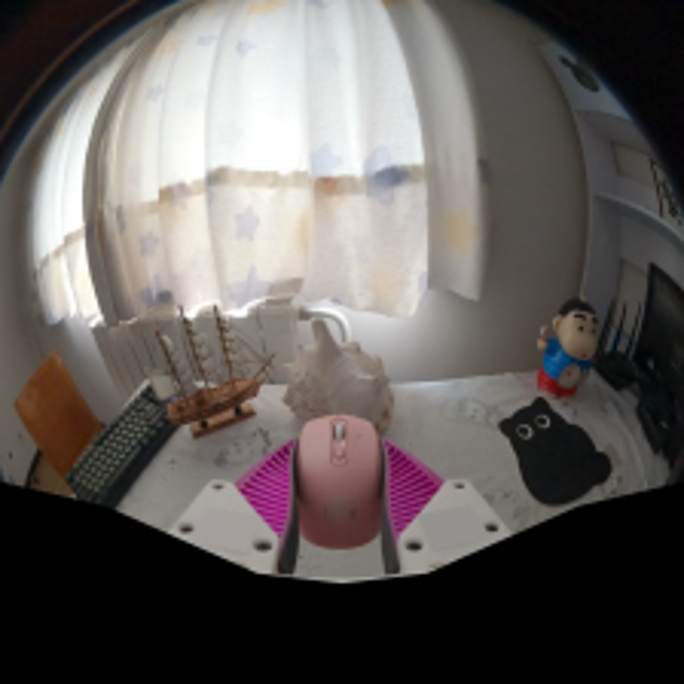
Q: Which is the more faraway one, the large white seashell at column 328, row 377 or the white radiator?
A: The white radiator
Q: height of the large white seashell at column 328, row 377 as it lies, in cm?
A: 15.7 cm
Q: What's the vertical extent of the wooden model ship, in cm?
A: 17.8 cm
